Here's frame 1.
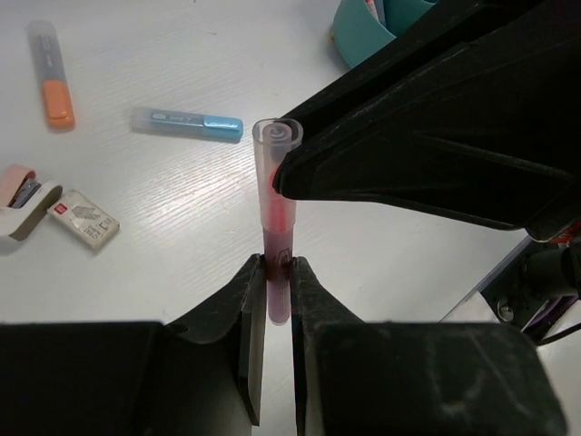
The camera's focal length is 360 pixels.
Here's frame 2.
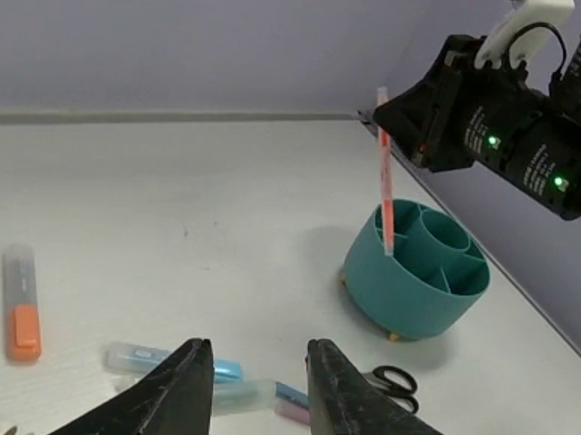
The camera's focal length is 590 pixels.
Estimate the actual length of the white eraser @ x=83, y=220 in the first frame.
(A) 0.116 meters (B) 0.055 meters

(B) 0.055 meters

